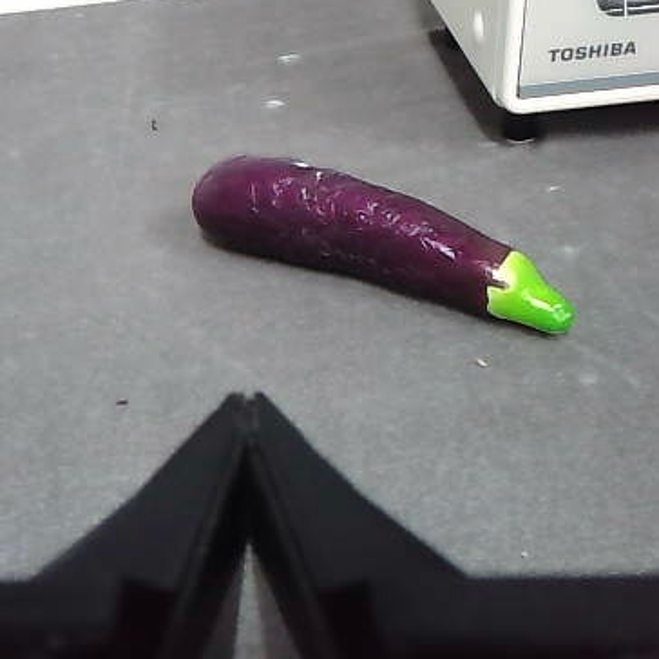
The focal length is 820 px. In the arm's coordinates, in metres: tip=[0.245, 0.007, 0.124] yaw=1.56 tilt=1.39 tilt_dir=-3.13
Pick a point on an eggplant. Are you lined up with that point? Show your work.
Eggplant: pixel (281, 209)
Where the gripper would land if it went straight down: below the picture
Error right in the picture ≈ 0.007 m
Error up in the picture ≈ 0.219 m
Picture right, in the arm's axes = (cos(yaw), sin(yaw)) = (cos(1.56), sin(1.56)) = (0.011, 1.000)
Picture up, in the arm's axes = (-sin(yaw), cos(yaw)) = (-1.000, 0.011)
Move = error right * picture right + error up * picture up = 0.007 * (0.011, 1.000) + 0.219 * (-1.000, 0.011) = (-0.219, 0.009) m
New position = tip + move = (0.245, 0.007) + (-0.219, 0.009) = (0.026, 0.016) m
Distance to move = sqrt((-0.219)^2 + 0.009^2) = 0.219 m
Lined up (within 0.02 m)? 0.219 >= 0.02, so no
